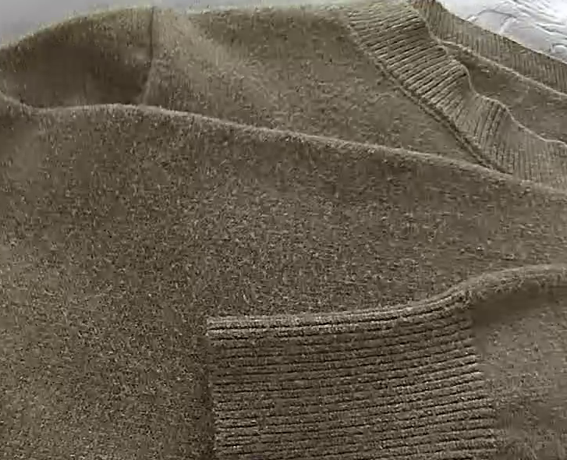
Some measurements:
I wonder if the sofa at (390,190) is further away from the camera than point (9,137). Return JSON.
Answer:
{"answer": null}
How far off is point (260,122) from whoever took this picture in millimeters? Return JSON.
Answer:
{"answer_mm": 154}
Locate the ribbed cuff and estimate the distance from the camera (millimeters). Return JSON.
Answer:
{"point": [351, 408], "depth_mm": 111}
